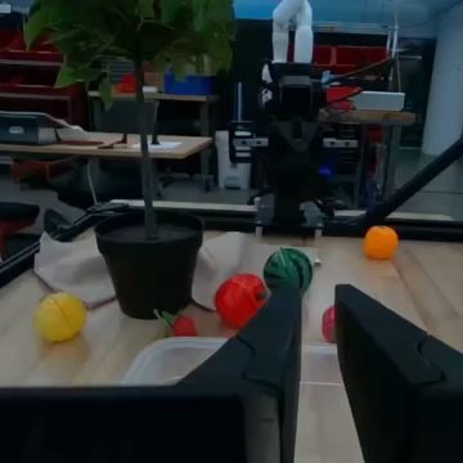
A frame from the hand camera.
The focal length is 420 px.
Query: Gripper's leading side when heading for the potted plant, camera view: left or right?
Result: left
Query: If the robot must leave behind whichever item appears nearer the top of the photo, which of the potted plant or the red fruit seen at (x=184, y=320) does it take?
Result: the red fruit
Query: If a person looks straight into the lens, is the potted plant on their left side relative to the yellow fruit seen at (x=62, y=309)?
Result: yes
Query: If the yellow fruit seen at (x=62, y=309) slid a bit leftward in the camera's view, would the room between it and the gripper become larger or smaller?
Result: larger
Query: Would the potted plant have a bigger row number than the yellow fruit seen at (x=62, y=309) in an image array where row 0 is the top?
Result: no
